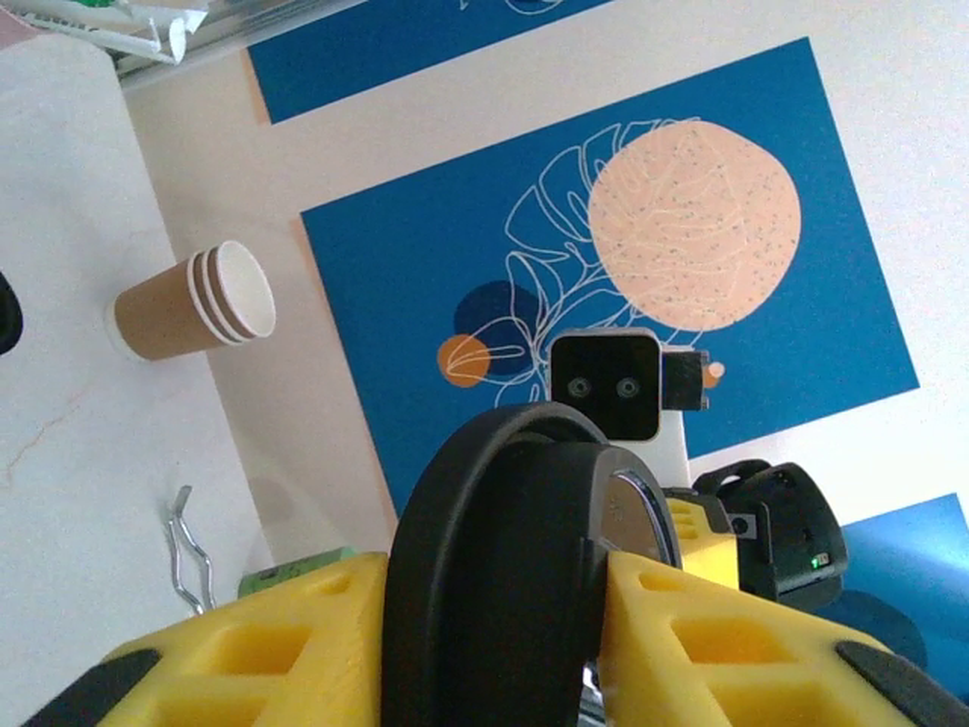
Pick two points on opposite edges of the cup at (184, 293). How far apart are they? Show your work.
Physical size ≈ 7.5 cm
Opposite edges: (175, 263), (201, 351)
Size in pixels = sqrt((201 - 175)^2 + (351 - 263)^2) = 92 px
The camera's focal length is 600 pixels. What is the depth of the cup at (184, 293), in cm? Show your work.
Distance from the camera = focal length * physical size / size in pixels = 600 * 7.5 / 92 = 48.9 cm
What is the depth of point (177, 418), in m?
0.560
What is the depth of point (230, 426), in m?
0.712
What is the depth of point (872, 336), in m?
0.666
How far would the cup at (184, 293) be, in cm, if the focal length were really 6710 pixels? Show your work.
Distance from the camera = focal length * physical size / size in pixels = 6710 * 7.5 / 92 = 547.0 cm
